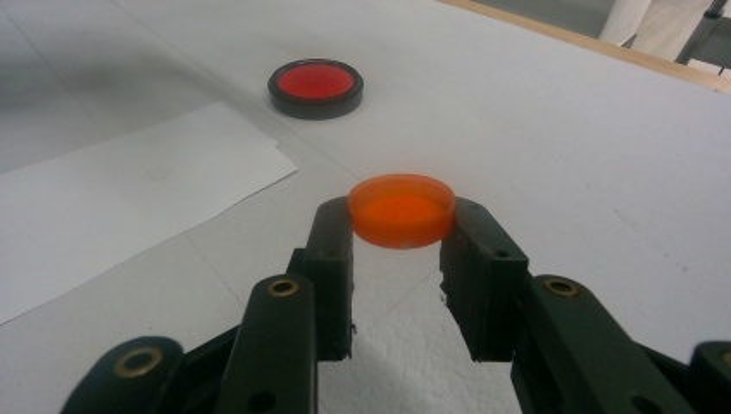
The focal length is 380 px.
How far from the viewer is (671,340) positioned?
0.151m

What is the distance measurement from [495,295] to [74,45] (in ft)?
1.349

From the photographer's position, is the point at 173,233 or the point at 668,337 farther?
the point at 173,233

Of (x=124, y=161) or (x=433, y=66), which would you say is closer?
(x=124, y=161)

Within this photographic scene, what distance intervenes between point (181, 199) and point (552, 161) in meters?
0.219

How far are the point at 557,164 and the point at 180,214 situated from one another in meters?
0.220

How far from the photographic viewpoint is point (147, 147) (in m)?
0.230

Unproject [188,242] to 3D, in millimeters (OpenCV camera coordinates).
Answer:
(-84, 17, 179)

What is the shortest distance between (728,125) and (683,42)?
225.8cm

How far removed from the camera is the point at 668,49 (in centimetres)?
196.1

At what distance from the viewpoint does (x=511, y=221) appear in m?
0.196

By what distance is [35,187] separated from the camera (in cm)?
20.2

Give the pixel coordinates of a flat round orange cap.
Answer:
[400, 207]

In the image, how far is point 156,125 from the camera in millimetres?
247

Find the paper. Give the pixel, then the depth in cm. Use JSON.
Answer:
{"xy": [111, 199], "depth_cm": 19.8}

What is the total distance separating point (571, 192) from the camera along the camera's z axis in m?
0.213

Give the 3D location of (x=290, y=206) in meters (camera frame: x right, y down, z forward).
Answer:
(-0.039, 0.000, 0.199)

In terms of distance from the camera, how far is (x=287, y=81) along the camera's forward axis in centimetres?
27.1

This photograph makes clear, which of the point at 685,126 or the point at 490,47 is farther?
the point at 490,47
